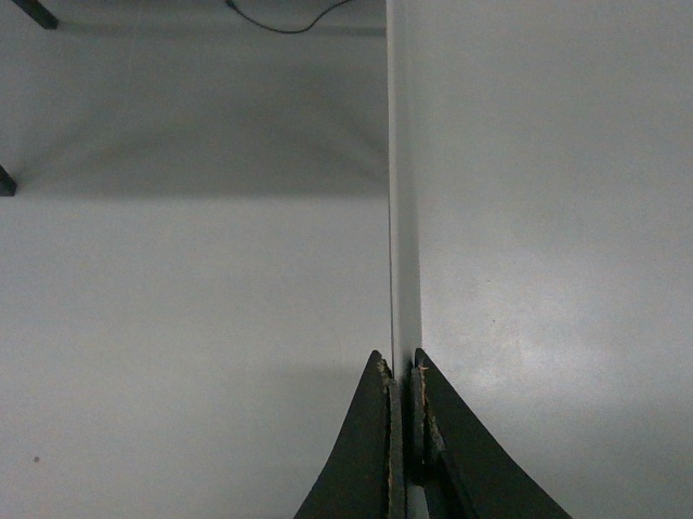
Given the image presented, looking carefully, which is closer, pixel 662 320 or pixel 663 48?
pixel 662 320

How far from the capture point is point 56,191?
106.3 cm

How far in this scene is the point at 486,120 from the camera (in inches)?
5.22

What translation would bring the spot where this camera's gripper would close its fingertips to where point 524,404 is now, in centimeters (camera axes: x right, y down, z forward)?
(3.2, 1.1, 0.4)

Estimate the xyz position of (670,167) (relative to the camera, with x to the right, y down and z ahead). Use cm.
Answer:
(9.7, -3.1, 13.3)

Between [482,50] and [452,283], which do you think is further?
[482,50]

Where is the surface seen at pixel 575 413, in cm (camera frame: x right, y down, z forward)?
(5.5, 3.7, 10.8)

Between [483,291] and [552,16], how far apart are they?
0.344ft

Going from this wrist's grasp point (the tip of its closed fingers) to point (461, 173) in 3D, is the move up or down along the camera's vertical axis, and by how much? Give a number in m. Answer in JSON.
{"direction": "up", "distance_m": 0.050}

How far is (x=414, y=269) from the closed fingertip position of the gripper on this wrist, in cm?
3.1

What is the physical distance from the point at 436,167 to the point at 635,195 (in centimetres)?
6.0

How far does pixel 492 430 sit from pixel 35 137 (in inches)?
54.11

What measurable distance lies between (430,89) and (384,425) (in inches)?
4.14

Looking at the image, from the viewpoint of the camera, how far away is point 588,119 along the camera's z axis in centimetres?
13.7

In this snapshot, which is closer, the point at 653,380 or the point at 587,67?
the point at 653,380

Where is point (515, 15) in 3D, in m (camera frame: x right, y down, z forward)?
(0.054, -0.085, 0.146)

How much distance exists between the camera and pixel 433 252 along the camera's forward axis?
0.395ft

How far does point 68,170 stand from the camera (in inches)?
42.78

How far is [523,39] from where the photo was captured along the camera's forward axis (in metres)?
0.144

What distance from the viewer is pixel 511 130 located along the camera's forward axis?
132 mm

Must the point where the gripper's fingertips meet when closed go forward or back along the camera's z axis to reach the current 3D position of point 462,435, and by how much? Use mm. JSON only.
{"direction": "back", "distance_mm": 28}

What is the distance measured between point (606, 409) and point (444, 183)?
7.3 cm

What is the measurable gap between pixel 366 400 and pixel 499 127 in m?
0.096

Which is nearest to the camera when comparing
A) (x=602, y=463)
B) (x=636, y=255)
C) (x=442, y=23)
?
(x=602, y=463)

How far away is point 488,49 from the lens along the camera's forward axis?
14.2 centimetres

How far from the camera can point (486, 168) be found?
128mm

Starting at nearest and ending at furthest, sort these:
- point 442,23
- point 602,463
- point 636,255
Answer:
point 602,463, point 636,255, point 442,23
